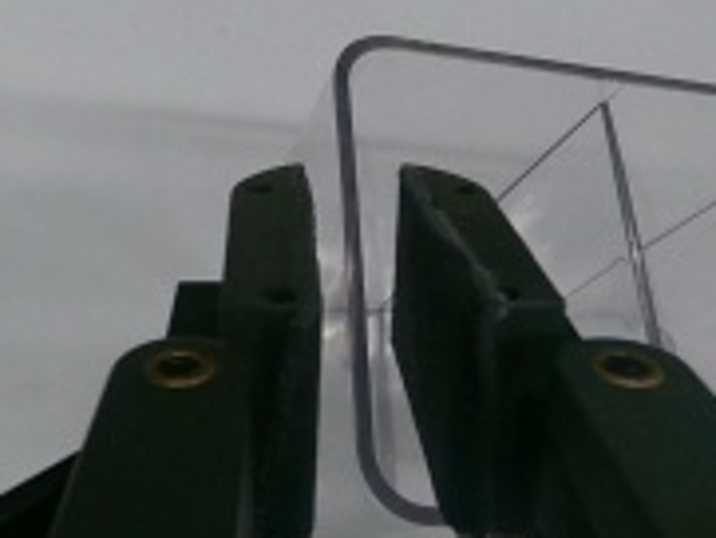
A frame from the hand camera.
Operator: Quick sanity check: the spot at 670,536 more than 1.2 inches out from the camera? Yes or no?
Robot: Yes
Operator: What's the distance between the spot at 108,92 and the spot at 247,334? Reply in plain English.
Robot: Roughly 5.8 inches.
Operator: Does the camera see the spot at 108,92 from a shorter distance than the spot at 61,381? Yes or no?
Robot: No
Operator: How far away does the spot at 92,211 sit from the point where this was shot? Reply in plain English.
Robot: I'd say 7.8 inches.
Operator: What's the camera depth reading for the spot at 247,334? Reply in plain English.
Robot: It's roughly 3.3 inches from the lens.
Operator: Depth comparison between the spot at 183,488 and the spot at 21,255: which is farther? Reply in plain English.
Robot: The spot at 21,255 is the farther one.
